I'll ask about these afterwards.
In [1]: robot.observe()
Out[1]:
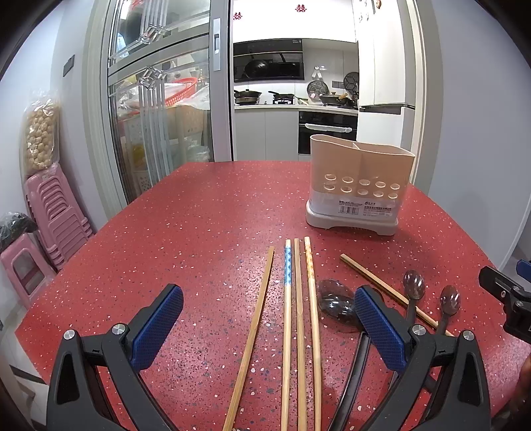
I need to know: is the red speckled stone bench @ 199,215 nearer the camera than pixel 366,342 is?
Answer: nope
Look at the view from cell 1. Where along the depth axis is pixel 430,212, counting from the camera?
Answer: 35.6 cm
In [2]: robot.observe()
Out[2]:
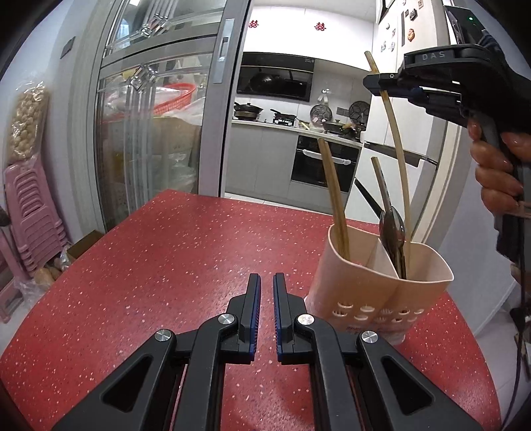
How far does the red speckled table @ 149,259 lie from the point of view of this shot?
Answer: 30.9 cm
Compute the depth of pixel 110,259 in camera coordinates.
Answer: 28.1 cm
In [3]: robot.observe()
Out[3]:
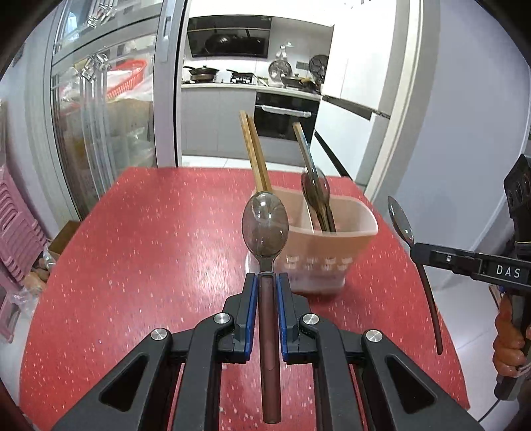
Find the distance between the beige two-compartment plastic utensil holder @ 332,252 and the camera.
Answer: 23.6 cm
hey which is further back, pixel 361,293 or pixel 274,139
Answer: pixel 274,139
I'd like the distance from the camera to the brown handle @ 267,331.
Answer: 9.8 cm
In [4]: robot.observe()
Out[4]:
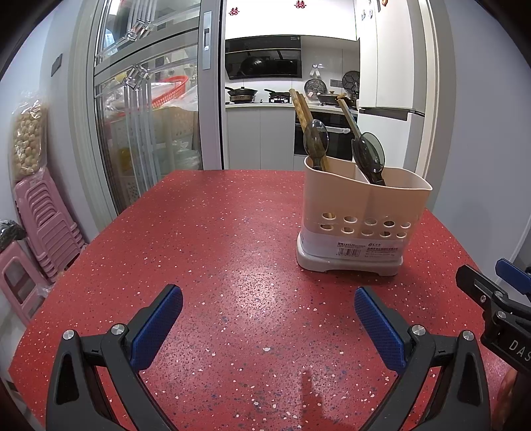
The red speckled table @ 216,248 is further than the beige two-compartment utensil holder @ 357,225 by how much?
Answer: 8.6 cm
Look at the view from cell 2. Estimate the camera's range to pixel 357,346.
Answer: 6.5 cm
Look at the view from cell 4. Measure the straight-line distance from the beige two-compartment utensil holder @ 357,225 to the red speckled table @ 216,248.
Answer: 20.2 cm
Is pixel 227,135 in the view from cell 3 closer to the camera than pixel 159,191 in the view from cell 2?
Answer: nope
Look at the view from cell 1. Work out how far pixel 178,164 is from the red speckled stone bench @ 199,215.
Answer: 60.2 cm
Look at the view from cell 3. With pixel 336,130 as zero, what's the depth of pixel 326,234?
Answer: -70.8 cm
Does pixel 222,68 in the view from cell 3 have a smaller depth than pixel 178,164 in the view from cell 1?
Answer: nope
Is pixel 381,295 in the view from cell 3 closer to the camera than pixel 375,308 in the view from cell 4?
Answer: nope
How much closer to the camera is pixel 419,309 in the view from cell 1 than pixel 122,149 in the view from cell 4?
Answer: 55.5 cm
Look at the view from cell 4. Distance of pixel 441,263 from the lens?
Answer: 25.5 cm
